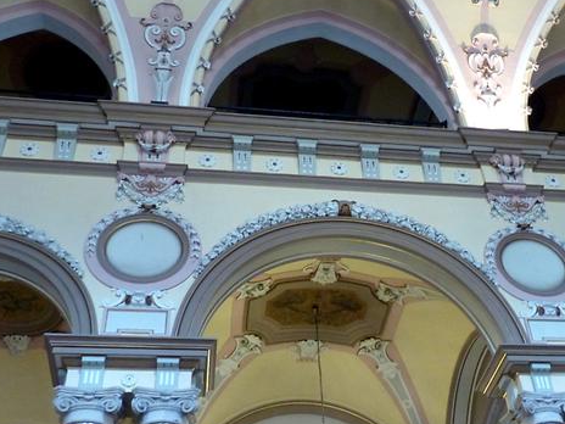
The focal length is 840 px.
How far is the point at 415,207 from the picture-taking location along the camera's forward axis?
7.38m

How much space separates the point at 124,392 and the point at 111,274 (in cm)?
104

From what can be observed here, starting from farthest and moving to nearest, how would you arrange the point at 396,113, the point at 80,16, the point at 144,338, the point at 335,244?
the point at 396,113 → the point at 80,16 → the point at 335,244 → the point at 144,338

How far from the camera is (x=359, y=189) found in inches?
293

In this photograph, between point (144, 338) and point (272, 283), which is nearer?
point (144, 338)

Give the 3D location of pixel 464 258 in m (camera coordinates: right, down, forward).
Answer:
(1.53, 0.40, 6.99)

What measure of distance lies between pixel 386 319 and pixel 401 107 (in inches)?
128

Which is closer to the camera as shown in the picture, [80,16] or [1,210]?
[1,210]

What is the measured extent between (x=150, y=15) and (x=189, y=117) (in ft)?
4.53

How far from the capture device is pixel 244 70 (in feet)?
35.3

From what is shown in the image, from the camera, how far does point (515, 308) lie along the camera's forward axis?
6.70 meters

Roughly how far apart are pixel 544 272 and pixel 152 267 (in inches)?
128

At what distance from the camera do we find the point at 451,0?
8693mm

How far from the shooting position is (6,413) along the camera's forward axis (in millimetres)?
9212

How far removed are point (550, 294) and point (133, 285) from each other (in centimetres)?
337

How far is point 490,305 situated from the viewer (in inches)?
265

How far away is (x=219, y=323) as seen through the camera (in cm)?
907

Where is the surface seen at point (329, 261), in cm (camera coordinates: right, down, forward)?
(46, 48, 828)

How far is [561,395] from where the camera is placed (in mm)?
6143

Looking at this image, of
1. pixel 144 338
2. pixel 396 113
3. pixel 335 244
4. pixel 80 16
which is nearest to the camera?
pixel 144 338

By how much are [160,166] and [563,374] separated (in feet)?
12.1

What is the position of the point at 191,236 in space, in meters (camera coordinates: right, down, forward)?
(-0.71, 0.20, 6.84)

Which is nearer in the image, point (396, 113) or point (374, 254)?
point (374, 254)
